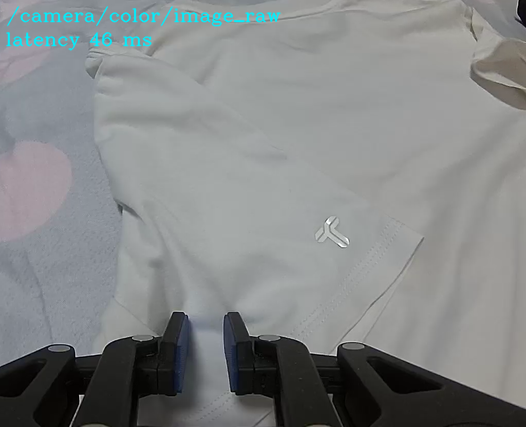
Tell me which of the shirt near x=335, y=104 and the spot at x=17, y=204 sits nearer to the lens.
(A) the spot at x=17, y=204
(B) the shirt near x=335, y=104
A
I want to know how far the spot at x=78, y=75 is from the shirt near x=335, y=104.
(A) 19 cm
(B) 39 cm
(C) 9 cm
A
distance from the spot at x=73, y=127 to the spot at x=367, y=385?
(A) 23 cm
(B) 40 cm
A
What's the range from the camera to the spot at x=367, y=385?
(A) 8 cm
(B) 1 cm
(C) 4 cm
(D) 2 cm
A
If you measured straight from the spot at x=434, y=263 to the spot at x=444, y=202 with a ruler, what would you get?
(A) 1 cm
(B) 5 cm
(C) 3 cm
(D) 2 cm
B
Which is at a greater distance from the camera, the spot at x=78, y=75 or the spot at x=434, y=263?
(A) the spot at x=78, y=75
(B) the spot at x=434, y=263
A
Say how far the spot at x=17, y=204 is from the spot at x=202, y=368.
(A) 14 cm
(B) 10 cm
A
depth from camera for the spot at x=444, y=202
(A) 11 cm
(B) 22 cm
B
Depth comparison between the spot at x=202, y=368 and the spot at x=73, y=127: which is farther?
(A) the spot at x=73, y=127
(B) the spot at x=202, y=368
A
